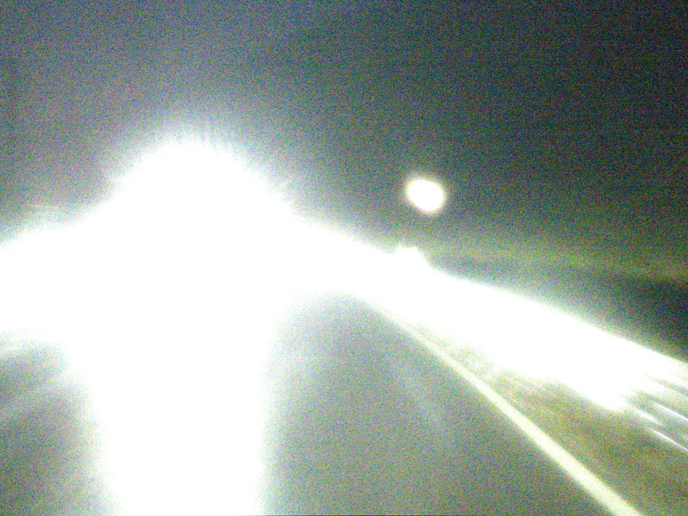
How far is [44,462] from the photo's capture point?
9.98 m

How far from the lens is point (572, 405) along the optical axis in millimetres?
12395

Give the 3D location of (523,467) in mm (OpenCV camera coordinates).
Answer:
(1236, 1425, 10105)

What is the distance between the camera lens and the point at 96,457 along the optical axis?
10.3 metres

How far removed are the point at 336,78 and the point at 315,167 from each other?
2.42 metres

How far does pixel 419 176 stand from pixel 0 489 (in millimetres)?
31465

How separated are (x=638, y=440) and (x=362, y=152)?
29647 mm

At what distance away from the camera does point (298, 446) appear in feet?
35.1

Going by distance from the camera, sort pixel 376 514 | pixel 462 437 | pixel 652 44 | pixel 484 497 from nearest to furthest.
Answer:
1. pixel 376 514
2. pixel 484 497
3. pixel 462 437
4. pixel 652 44

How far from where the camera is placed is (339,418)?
12.4 metres

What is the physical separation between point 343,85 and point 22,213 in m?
9.14

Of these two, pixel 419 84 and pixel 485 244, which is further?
pixel 485 244

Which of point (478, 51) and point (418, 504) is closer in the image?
point (418, 504)

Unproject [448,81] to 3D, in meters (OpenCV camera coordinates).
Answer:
(2.82, -4.74, 39.68)

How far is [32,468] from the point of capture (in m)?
9.74

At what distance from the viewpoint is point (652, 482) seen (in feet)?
29.1

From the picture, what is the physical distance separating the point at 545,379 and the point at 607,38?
204 ft

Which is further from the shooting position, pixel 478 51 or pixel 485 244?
pixel 485 244

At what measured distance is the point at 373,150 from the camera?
39923mm

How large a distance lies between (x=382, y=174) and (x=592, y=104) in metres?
36.7

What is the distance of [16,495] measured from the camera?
28.6ft

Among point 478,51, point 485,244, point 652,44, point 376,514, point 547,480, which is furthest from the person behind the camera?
point 652,44

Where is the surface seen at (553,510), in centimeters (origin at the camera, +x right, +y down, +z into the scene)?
(120, 144, 845)
